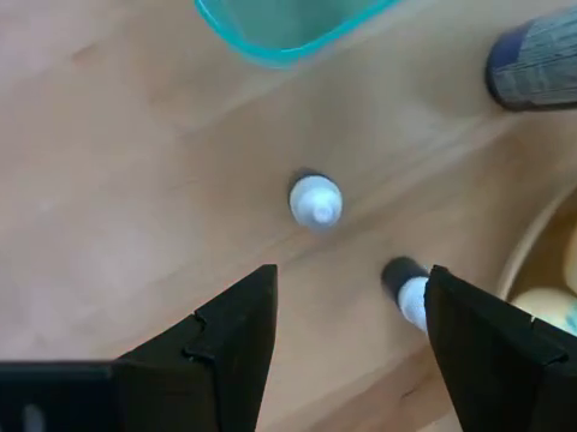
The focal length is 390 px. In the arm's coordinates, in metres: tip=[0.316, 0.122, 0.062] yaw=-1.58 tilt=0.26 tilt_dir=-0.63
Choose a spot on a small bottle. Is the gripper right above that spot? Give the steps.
Small bottle: at (315, 198)
Going straight down, the gripper lands at: (326, 244)
Offset right in the image ≈ -0.010 m
Offset up in the image ≈ 0.023 m
Image right, in the arm's axes = (cos(yaw), sin(yaw)) = (cos(-1.58), sin(-1.58)) = (-0.009, -1.000)
Image up, in the arm's axes = (-sin(yaw), cos(yaw)) = (1.000, -0.009)
Move = offset right × image right + offset up × image up = -0.010 × (-0.009, -1.000) + 0.023 × (1.000, -0.009) = (0.023, 0.010) m
Goal = tip + move = (0.316, 0.122) + (0.023, 0.010) = (0.339, 0.132) m
Distance to move = √(0.023² + 0.010²) = 0.025 m
Lined up (within 0.02 m)? 0.025 ≥ 0.02, so no
